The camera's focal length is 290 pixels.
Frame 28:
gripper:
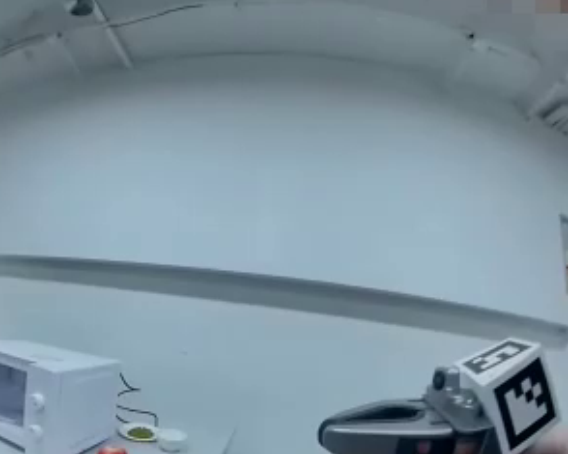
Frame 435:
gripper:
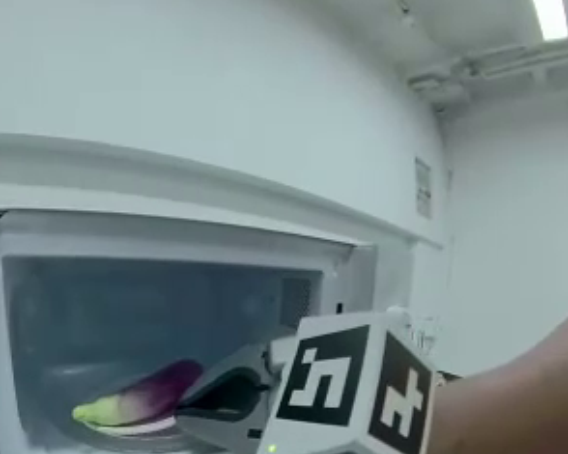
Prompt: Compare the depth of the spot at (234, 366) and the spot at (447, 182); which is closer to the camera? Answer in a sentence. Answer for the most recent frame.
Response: The spot at (234, 366) is closer to the camera.

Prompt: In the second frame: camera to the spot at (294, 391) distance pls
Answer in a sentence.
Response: Its depth is about 0.14 metres.

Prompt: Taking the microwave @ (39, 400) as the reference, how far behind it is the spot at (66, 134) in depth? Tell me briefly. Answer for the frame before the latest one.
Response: 1.49 metres farther.

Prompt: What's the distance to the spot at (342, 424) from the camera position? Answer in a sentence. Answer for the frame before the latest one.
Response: The depth is 0.20 metres.

